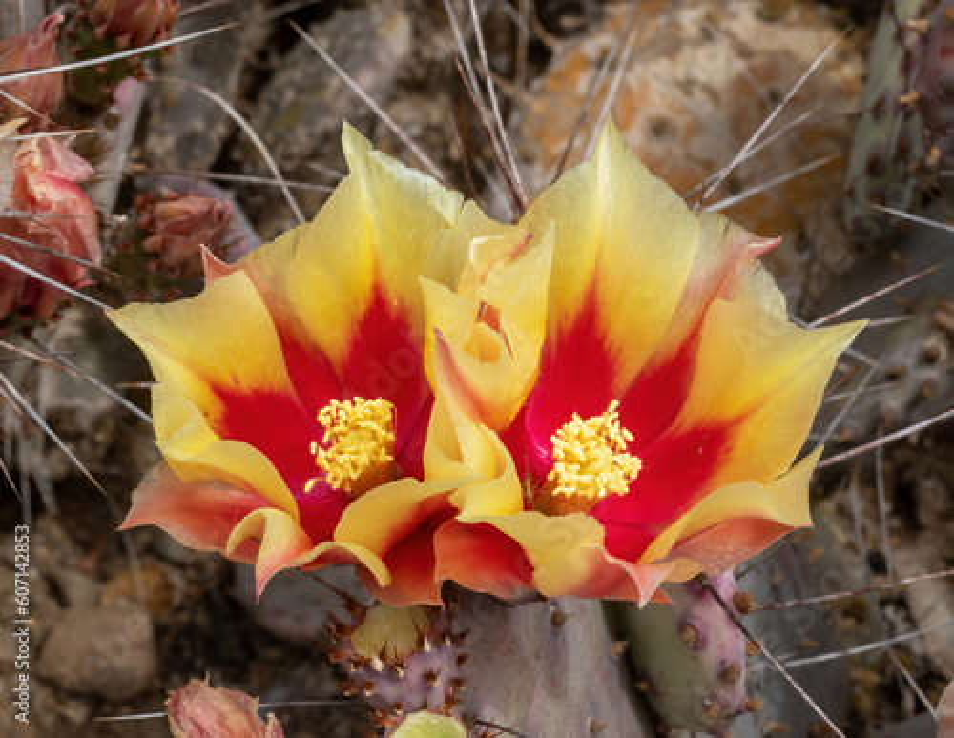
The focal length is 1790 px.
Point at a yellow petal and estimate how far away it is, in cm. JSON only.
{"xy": [617, 252], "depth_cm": 21.1}
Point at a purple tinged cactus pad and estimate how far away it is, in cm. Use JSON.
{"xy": [689, 656], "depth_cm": 23.6}
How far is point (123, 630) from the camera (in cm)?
32.6
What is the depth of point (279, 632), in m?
0.322
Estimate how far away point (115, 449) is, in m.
0.351
